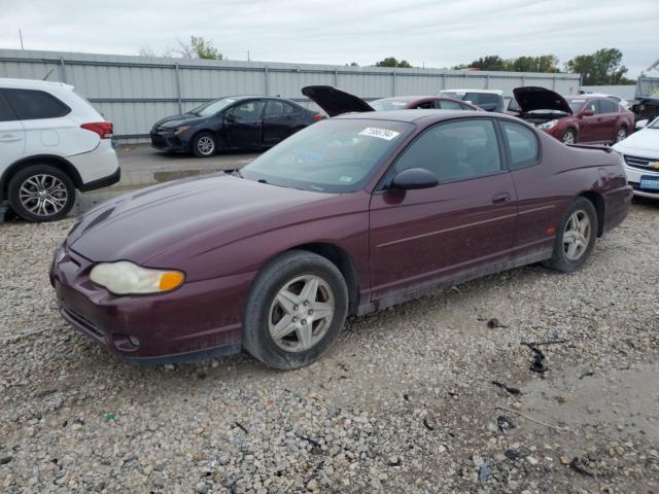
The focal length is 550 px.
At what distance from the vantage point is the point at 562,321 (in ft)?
13.4

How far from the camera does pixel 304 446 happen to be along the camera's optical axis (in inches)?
106

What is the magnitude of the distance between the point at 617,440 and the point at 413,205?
1.79m

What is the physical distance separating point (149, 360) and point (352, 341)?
4.61 feet

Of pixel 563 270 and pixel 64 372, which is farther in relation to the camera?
pixel 563 270

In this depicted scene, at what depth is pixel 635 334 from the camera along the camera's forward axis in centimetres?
388

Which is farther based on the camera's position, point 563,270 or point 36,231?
point 36,231

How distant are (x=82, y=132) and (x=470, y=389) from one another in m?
5.94

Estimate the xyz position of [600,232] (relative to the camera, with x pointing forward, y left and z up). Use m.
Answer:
(5.29, -2.62, 0.14)

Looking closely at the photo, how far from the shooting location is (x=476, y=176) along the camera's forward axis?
4113mm

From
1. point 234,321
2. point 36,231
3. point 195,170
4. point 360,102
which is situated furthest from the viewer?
point 195,170

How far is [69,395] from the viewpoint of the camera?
3.06 metres

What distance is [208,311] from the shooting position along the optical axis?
2.91m

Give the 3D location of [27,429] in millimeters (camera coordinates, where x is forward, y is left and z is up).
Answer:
(2770, 1527, -923)

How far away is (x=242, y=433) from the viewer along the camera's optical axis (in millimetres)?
2768

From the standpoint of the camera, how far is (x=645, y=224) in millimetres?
6992

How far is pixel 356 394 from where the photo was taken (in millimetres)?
3111

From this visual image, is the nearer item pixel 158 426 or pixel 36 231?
pixel 158 426

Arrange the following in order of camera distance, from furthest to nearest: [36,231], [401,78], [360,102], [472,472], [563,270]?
[401,78] > [360,102] > [36,231] > [563,270] > [472,472]

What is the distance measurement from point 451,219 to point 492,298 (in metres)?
0.99

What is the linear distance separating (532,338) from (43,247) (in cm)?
488

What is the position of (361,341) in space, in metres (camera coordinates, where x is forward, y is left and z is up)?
(3.75, -0.22, -0.64)

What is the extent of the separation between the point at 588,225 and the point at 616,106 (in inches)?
481
